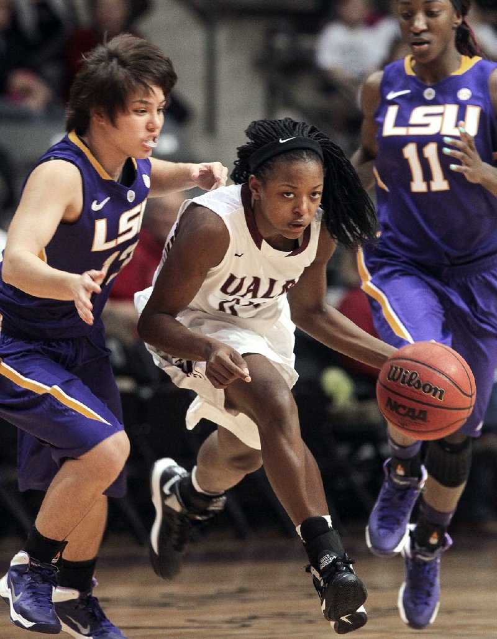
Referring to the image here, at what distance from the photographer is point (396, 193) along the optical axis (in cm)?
941

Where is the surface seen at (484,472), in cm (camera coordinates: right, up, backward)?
(157, -102, -1545)

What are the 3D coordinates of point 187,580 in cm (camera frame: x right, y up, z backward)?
(-32, -136, -1208)

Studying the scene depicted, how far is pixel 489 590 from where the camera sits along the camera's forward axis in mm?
11414

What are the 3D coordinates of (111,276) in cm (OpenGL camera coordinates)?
(-48, 15, -823)

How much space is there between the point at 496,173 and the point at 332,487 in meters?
6.87

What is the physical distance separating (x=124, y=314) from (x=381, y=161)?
4.98 metres

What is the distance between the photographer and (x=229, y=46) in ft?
69.6

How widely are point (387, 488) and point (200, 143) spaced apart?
11467mm

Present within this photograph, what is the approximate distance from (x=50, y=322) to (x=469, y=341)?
6.92ft

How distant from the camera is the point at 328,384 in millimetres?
15125

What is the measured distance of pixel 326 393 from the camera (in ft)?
48.6

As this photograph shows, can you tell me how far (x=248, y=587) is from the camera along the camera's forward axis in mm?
11625

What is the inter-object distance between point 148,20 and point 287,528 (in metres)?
7.64

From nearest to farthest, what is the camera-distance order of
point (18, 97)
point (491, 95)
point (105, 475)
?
point (105, 475), point (491, 95), point (18, 97)

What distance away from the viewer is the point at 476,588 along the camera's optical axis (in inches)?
453

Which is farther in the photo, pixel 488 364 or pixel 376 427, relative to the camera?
pixel 376 427

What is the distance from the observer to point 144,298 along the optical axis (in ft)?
28.7

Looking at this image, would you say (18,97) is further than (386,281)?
Yes

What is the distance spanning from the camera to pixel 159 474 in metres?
10.2

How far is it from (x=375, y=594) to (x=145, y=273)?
3758 millimetres

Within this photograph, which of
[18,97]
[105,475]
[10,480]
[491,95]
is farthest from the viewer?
[18,97]

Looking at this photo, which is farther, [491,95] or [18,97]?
[18,97]
